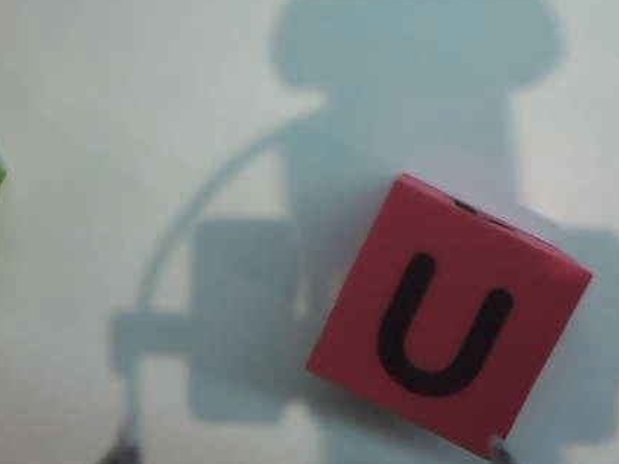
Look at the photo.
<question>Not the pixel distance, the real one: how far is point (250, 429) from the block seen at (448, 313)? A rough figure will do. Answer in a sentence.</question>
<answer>The Euclidean distance from point (250, 429) to the block seen at (448, 313) measures 96 millimetres.</answer>
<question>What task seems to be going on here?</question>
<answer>The robot seems to be lining up to pick up a lettered block.</answer>
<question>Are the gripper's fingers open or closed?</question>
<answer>Open</answer>
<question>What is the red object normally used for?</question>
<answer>It is normally used for playing and learning letters.</answer>
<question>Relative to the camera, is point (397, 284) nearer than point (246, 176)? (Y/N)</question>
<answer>Y</answer>
